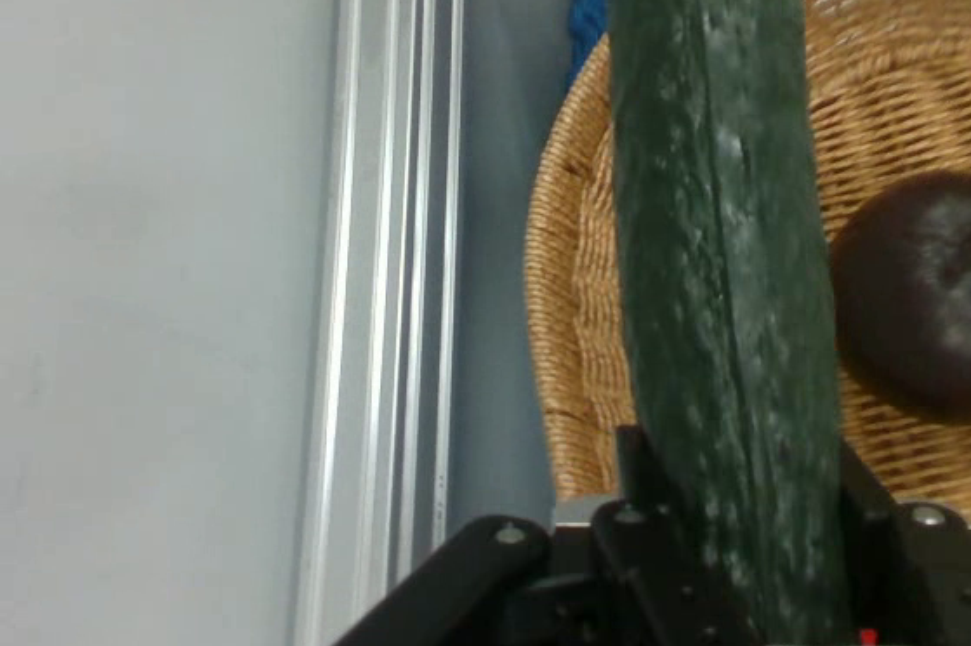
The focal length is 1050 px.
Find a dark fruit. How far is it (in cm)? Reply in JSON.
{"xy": [961, 292], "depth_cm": 32.0}
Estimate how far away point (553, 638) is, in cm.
13.2
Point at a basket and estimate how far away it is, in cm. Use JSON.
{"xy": [584, 280], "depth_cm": 40.4}
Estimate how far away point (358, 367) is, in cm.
59.2
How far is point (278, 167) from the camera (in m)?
0.578
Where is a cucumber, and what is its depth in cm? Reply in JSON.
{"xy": [723, 243], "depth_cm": 14.9}
